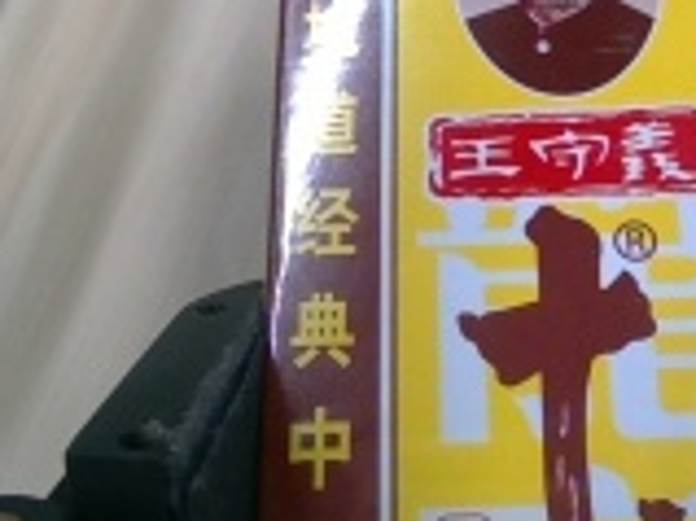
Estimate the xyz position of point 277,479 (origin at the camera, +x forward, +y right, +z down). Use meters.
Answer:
(0.075, -0.005, 0.017)

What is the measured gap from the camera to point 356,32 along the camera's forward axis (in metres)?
0.088

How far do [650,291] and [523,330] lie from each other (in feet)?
0.036

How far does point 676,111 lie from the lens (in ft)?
0.266

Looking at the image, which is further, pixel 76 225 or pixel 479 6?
pixel 76 225

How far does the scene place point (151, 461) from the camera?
6.3cm

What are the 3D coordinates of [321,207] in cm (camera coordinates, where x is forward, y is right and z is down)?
(8.3, -0.2, -0.4)

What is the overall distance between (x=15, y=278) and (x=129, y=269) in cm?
1.7

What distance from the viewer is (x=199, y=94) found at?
6.32 inches

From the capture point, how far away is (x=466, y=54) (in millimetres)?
86

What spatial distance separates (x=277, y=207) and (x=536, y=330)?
0.080 ft

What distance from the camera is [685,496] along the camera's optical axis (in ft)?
0.230

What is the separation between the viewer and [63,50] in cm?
16.5

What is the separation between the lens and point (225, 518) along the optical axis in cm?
7.1

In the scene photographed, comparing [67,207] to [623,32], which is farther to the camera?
[67,207]

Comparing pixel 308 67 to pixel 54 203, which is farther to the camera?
pixel 54 203

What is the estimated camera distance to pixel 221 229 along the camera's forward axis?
0.497 ft

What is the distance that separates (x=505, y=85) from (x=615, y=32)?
11 millimetres

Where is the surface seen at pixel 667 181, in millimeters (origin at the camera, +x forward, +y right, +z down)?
(79, 28, -7)
